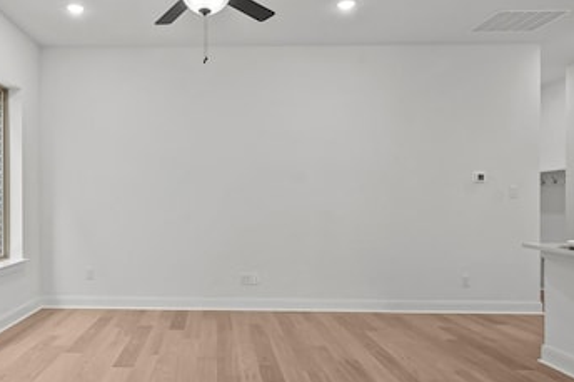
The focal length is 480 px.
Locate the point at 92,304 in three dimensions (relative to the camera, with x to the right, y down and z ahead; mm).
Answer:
(-2049, 1192, 4870)

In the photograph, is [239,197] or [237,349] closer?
[237,349]

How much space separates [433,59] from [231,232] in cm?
280

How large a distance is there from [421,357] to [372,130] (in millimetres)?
2402

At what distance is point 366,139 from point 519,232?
1.84 meters

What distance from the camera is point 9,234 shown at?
4389 mm

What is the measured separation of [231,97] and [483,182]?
9.10 feet

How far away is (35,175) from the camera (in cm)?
473

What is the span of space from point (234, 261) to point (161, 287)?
0.82 meters

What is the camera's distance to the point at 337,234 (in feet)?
17.1

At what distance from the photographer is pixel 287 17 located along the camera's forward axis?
4330mm

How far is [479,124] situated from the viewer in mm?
5394

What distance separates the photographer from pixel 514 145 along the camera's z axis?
544 cm

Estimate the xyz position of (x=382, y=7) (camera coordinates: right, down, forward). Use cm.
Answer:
(78, -156, 423)

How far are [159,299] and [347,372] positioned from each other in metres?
2.38

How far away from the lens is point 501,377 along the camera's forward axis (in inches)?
134

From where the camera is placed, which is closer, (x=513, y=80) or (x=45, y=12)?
(x=45, y=12)

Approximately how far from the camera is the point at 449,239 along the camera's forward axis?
5.35 metres

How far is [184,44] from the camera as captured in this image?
16.2ft

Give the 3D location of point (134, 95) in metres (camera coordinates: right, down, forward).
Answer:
(-1.64, -1.01, 4.95)
